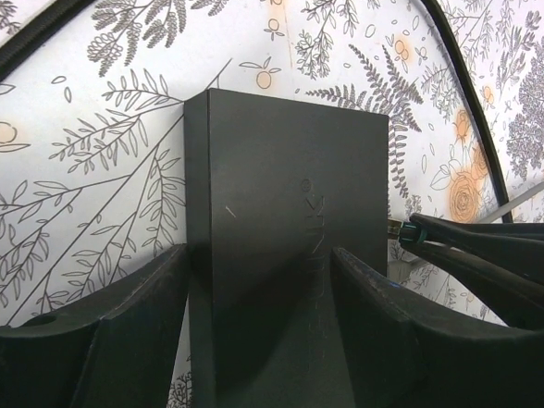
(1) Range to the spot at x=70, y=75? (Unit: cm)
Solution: 12.7 centimeters
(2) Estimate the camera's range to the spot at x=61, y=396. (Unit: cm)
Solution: 5.8 centimeters
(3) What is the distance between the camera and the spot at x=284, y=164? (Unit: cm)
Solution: 14.9 centimeters
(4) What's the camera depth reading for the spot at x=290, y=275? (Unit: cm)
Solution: 15.2 centimeters
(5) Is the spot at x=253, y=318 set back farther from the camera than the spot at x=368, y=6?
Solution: no
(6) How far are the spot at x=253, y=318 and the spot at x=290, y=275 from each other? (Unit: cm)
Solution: 2.3 centimeters
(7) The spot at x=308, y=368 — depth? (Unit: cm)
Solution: 15.9 centimeters
